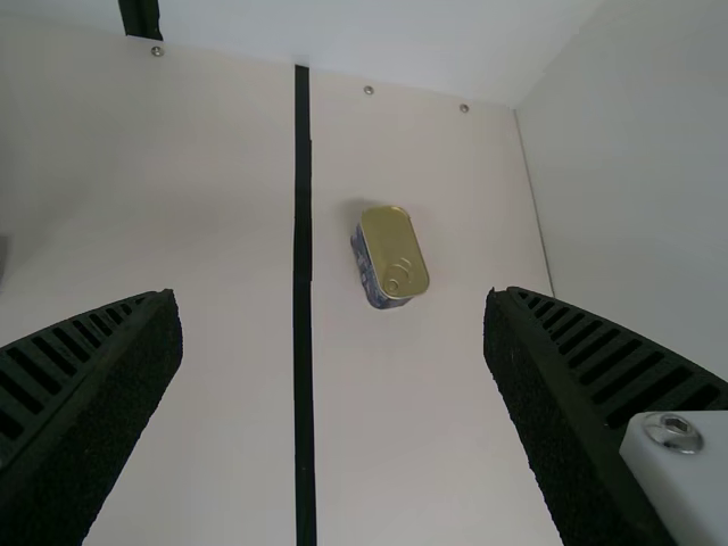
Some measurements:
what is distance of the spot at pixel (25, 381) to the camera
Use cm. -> approx. 7.6 centimeters
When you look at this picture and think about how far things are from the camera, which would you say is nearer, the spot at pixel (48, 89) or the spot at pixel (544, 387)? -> the spot at pixel (544, 387)
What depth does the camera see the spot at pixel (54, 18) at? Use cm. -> approx. 48.6 centimeters
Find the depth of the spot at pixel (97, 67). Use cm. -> approx. 48.2 centimeters
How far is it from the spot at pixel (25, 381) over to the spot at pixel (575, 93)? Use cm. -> approx. 61.2 centimeters
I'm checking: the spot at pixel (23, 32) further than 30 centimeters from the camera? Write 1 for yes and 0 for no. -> 1
